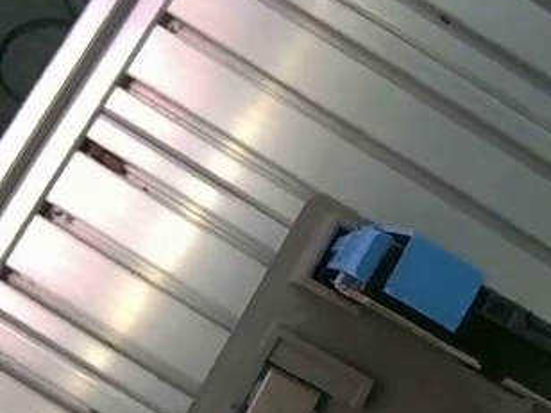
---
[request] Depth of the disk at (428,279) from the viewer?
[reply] 0.218m.
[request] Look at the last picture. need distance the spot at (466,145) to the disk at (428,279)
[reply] 0.183m.
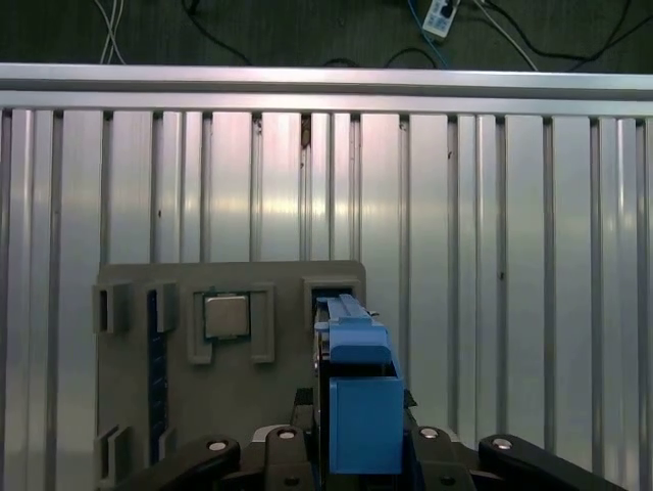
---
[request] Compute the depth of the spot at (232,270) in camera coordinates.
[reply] 0.315m.
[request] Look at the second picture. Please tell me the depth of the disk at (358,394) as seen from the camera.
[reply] 0.114m.
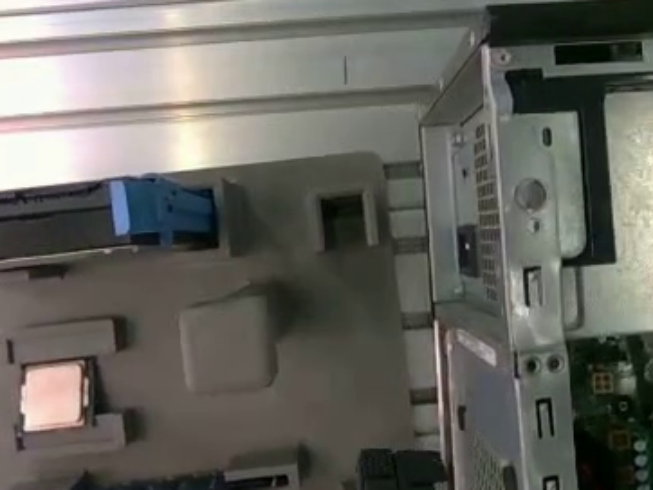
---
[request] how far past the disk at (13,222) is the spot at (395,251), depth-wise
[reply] 0.153m.
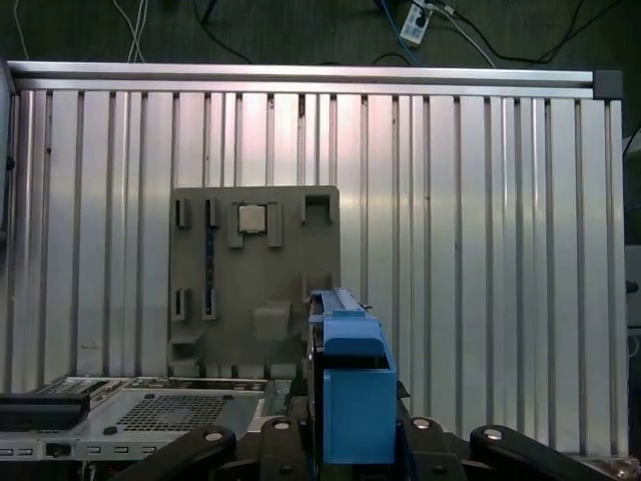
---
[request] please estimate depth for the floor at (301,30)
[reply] 1.368m.
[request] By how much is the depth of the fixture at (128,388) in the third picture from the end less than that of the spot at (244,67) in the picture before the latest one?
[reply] 0.067m.
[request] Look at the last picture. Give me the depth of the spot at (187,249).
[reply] 0.488m.
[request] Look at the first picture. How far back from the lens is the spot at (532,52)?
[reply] 0.387m.
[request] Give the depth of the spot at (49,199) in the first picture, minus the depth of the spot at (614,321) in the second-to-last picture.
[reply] 0.160m.
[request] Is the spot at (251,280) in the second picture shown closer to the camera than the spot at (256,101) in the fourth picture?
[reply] Yes.
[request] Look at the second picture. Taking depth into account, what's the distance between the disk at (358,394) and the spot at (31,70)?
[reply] 0.370m.
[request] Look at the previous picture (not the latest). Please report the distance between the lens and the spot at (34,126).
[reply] 0.381m.
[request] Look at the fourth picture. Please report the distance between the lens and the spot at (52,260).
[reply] 0.492m.
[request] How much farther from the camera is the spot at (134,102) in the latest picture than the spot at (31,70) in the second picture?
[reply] 0.179m.
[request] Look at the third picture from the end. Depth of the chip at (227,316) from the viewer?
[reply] 0.306m.
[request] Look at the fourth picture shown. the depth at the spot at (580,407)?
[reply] 0.504m.
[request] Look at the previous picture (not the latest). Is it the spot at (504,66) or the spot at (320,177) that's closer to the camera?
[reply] The spot at (504,66).
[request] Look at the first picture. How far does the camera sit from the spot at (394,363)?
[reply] 0.365m.
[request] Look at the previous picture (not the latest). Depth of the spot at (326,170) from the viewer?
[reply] 0.372m.
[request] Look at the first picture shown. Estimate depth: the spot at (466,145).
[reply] 0.383m.
